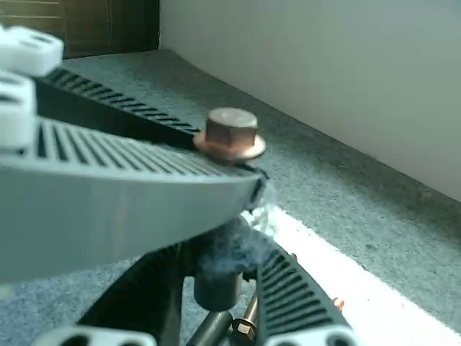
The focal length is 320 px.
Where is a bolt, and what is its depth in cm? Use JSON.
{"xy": [229, 138], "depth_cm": 9.1}
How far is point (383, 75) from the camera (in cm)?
43.0
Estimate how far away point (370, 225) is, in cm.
35.4
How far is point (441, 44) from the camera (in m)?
0.375
